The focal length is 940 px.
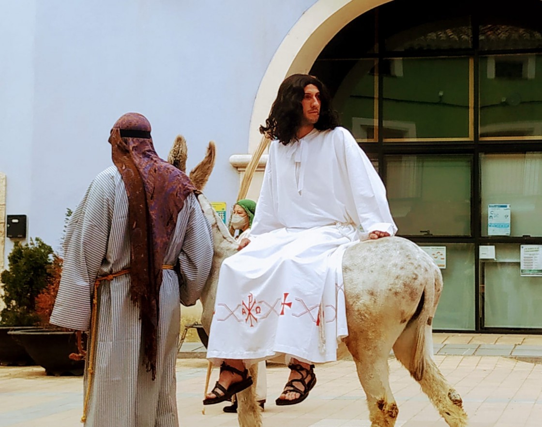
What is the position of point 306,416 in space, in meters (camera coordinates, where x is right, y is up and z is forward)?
(0.28, -1.63, 7.62)

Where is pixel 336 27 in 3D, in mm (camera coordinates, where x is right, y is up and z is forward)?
(858, 2453, 12453)

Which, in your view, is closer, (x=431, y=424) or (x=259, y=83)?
(x=431, y=424)

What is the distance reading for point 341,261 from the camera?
5.42m

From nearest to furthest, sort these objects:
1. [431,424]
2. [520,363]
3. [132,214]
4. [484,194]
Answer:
[132,214]
[431,424]
[520,363]
[484,194]

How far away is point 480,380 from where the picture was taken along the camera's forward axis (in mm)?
9750

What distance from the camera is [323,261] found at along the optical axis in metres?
5.41

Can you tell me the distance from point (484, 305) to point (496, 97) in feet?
9.87

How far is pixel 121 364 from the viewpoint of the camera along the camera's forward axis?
199 inches

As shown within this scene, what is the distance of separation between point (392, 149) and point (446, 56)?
5.14 ft

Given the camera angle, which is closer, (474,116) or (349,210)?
(349,210)

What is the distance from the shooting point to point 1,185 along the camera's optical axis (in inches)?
493

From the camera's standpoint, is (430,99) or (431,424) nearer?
(431,424)

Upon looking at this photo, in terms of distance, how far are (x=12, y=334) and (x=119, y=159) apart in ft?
20.2

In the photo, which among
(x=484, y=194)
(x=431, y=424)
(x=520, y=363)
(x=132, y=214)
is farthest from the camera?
(x=484, y=194)

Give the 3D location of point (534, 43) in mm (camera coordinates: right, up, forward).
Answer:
(3798, 2441, 13594)

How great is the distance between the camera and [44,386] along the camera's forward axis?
9883 mm

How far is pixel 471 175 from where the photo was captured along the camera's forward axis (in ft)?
44.7

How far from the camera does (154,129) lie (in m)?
12.4

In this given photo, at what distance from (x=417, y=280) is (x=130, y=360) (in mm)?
1651

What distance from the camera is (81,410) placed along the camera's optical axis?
8.07 metres

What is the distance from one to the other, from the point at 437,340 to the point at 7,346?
5656mm

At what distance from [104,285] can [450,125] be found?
31.1 ft
